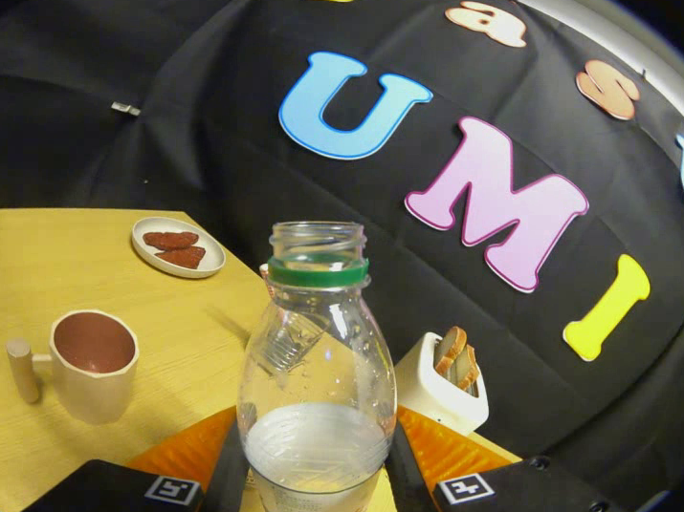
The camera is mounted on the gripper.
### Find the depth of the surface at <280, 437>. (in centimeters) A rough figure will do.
About 9 cm from the camera.

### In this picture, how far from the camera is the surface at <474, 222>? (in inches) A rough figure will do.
Close to 24 in.

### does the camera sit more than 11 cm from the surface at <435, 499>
No

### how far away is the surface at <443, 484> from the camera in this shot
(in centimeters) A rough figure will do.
6 cm.

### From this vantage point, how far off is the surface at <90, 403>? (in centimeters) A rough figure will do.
The camera is 18 cm from the surface at <90, 403>.

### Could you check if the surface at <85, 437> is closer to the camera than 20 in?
Yes

